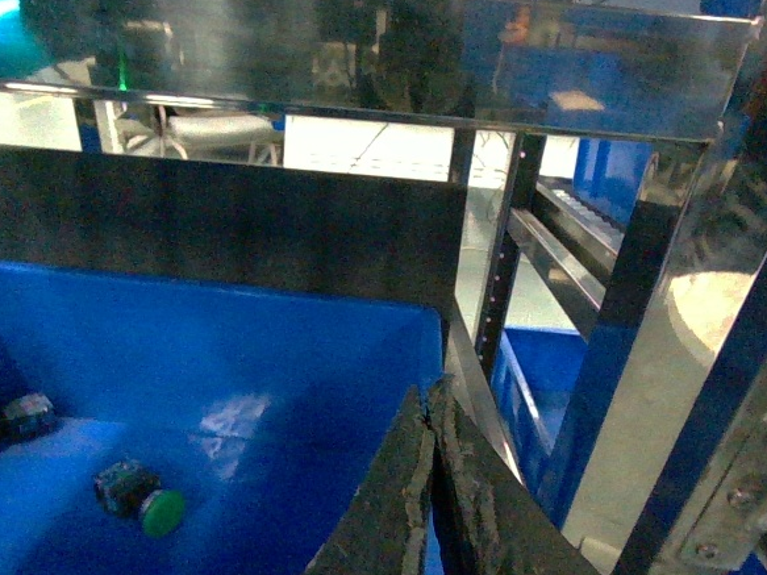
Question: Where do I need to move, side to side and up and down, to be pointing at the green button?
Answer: The in-plane displacement between the gripper axis and the green button amounts to 0.183 meters left and 0.300 meters down.

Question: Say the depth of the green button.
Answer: From the look of it, the green button is 0.422 meters from the camera.

